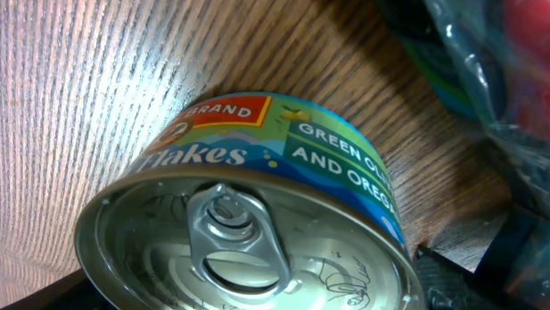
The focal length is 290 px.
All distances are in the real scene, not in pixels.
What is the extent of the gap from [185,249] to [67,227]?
0.093 metres

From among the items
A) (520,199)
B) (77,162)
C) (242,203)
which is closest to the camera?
(242,203)

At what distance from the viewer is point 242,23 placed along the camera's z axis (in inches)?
2.45

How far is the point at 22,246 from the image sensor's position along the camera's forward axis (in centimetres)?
13.9

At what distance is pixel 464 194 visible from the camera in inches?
3.08

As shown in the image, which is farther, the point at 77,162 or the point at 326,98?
the point at 77,162

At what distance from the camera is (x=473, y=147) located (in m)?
0.069

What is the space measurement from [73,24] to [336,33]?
0.204 feet

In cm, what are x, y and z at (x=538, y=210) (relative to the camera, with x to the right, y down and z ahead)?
(5.9, 1.2, 6.4)

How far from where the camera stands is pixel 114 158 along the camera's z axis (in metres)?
0.093

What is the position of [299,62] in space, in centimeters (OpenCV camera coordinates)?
(0.5, -2.1, 6.5)

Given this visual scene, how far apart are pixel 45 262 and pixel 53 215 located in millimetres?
45

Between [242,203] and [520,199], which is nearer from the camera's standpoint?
[242,203]

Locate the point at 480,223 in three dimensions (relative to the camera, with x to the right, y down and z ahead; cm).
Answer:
(6.0, 2.0, 8.3)

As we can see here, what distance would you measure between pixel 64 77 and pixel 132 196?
4.9cm

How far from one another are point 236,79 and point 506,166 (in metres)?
0.064

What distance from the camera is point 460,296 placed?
0.070 metres

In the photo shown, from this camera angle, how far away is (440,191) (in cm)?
7.9

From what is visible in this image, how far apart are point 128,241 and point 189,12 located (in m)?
0.052

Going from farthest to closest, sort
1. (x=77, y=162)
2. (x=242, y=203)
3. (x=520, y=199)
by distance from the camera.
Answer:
(x=77, y=162)
(x=520, y=199)
(x=242, y=203)

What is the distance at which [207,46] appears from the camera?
0.066 meters

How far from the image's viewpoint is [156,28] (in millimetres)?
66
